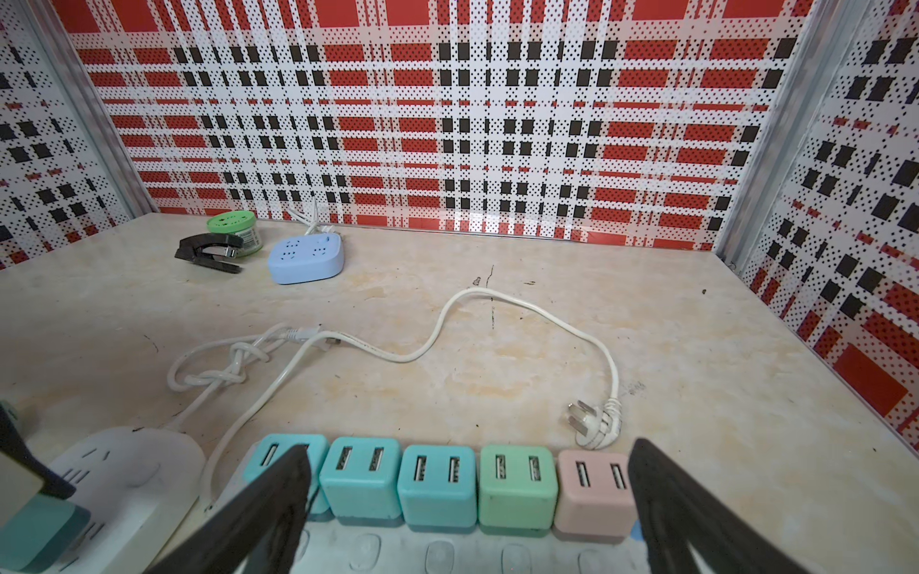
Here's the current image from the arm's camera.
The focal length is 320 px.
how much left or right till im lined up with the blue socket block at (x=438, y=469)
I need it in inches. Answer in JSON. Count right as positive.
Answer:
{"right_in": -0.5}
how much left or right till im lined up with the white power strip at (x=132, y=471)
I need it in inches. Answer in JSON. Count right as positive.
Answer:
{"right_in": -8.8}
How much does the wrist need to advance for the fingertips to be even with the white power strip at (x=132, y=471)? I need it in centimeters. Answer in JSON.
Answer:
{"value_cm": 7.9}
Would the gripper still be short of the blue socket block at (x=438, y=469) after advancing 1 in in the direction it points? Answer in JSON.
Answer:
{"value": true}
